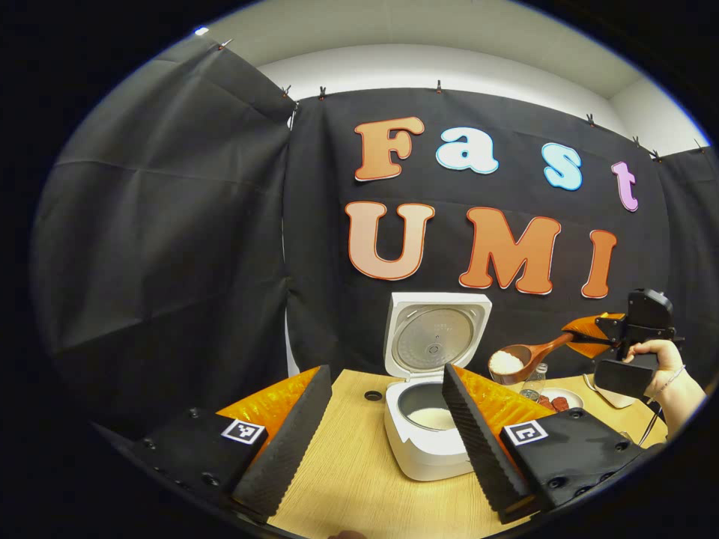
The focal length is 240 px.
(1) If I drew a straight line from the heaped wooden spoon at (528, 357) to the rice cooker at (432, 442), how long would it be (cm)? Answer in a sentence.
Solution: I get 20.4 cm.
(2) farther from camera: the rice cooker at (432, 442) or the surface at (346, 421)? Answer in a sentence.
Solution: The farther one is the surface at (346, 421).
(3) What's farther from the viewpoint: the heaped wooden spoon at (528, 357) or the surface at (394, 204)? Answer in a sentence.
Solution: The farther one is the surface at (394, 204).
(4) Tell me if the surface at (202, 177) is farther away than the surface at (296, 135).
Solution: No
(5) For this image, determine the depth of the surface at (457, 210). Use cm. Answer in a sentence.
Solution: That's 75.9 cm.
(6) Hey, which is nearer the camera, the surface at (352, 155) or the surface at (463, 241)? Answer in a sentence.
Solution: The surface at (463, 241) sits closer.
